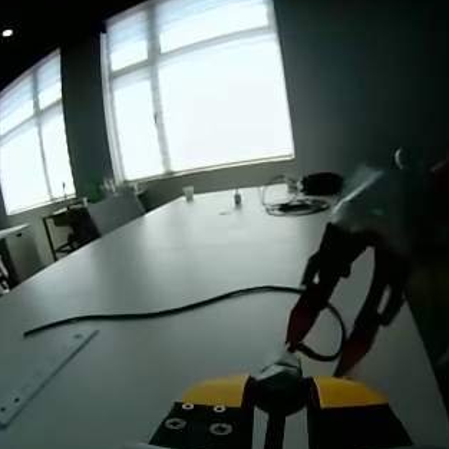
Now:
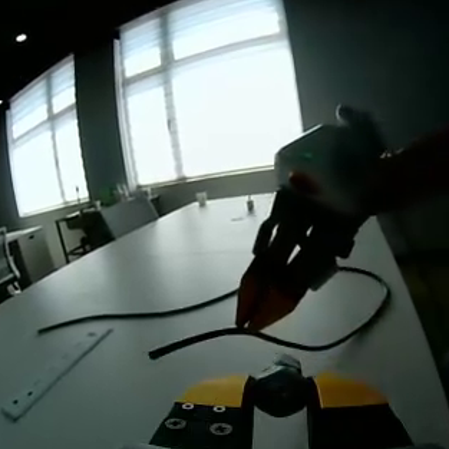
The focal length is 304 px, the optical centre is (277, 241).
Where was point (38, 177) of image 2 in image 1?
[24, 174]
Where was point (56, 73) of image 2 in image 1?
[42, 68]
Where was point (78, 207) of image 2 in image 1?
[64, 203]
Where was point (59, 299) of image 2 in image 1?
[47, 299]
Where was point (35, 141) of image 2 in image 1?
[21, 137]
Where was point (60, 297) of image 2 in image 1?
[48, 297]
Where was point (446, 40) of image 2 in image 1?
[436, 34]
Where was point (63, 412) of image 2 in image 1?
[53, 418]
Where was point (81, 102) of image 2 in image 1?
[67, 97]
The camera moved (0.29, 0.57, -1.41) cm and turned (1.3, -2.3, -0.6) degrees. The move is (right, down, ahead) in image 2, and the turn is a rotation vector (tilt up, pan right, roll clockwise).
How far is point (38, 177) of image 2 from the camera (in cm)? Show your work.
Same point in image 1: (24, 174)
Lens distortion: too large to triangulate
Estimated depth ≈ 341.8 cm
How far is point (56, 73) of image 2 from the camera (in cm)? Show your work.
Same point in image 1: (42, 68)
Lens distortion: too large to triangulate
Estimated depth ≈ 287.6 cm
